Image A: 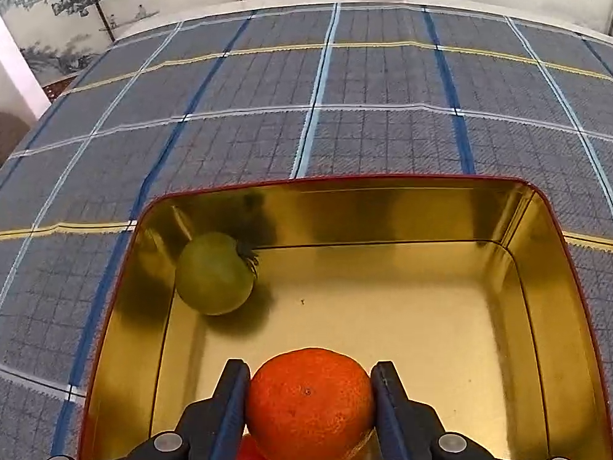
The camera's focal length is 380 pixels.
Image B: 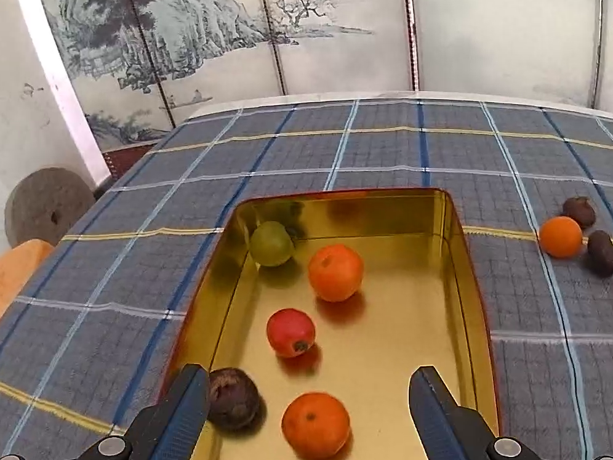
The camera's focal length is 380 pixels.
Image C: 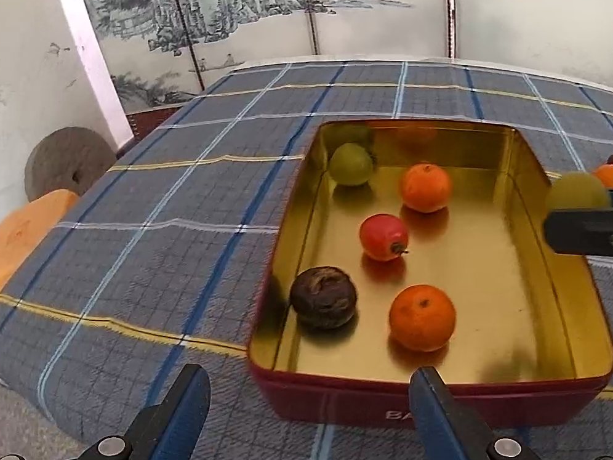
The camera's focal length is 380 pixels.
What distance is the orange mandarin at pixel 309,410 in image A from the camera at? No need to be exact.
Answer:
I'd say 94 mm.
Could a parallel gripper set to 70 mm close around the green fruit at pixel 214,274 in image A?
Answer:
yes
